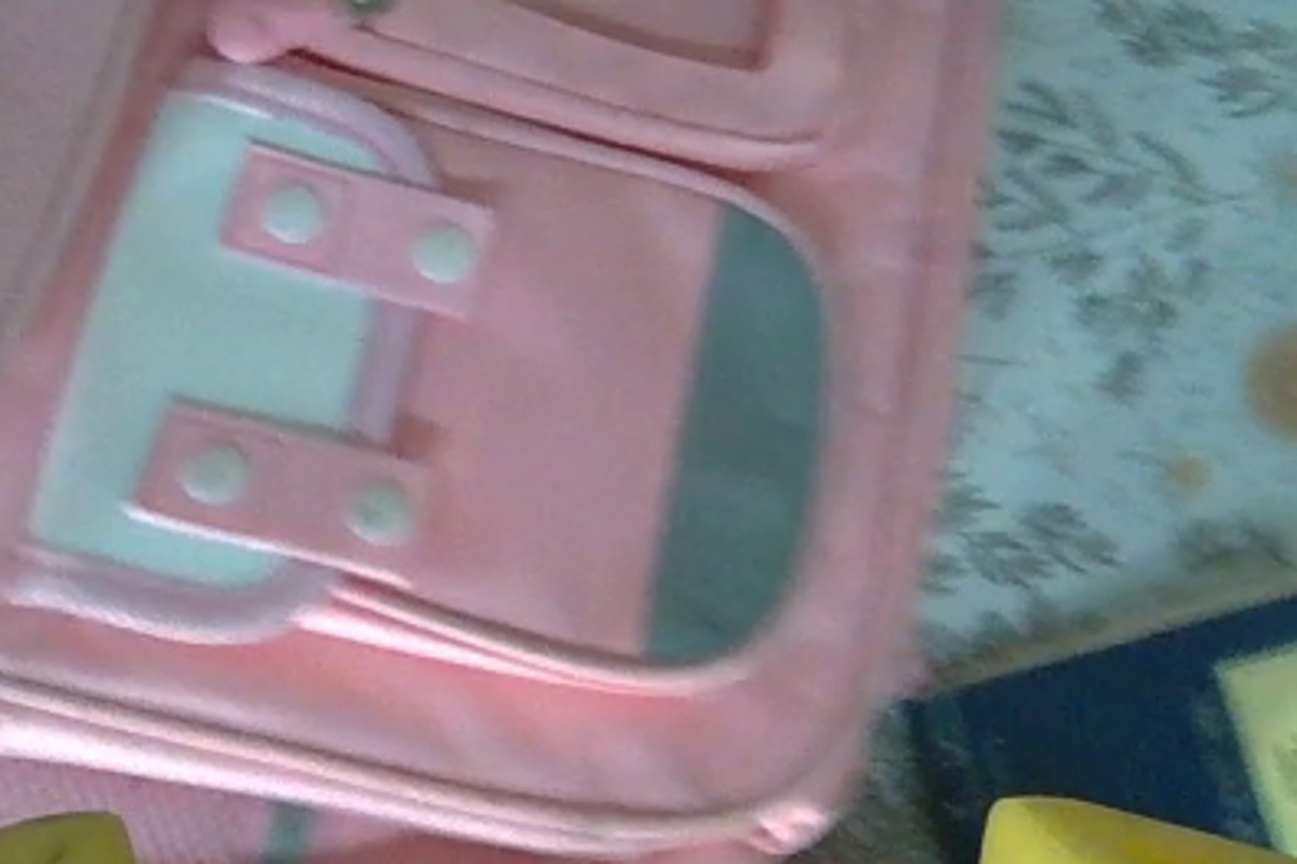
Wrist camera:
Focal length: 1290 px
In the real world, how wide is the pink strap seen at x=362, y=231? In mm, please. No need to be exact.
22mm
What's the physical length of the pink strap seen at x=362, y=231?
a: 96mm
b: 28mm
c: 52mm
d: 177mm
c
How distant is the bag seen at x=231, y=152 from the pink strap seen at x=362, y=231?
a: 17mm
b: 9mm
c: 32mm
c
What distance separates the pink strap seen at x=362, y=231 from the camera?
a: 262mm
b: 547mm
a
